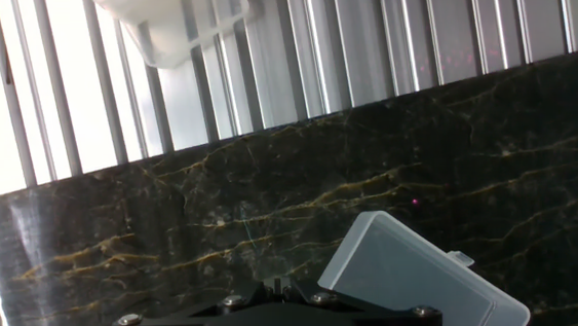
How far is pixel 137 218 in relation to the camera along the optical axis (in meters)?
0.404

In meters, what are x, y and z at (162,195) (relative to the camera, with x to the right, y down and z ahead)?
(-0.110, 0.029, 0.403)

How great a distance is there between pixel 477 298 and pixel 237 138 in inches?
8.77

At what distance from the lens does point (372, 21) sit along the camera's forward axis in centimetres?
39.9

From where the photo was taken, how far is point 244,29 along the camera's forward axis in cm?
39.5

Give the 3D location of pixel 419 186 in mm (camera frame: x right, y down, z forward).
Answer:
(115, 21, 410)

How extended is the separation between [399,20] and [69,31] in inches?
11.05

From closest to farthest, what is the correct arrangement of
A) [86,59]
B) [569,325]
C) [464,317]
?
[464,317]
[86,59]
[569,325]

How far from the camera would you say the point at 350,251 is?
29.9 cm

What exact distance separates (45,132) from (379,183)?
0.954 ft

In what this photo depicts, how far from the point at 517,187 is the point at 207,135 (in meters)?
0.277

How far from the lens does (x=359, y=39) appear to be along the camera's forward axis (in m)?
0.400

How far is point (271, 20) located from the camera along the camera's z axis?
0.396 m

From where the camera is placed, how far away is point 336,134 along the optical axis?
0.404 metres

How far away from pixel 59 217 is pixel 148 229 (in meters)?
0.077

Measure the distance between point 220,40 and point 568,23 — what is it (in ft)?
0.992

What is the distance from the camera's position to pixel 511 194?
414 mm

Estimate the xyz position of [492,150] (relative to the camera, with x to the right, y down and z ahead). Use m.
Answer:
(0.179, -0.011, 0.410)

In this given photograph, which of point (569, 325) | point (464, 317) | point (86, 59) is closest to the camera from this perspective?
point (464, 317)

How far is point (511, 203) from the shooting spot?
16.31 inches

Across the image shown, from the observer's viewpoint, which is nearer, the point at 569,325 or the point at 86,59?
the point at 86,59

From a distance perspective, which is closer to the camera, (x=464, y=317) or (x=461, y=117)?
(x=464, y=317)
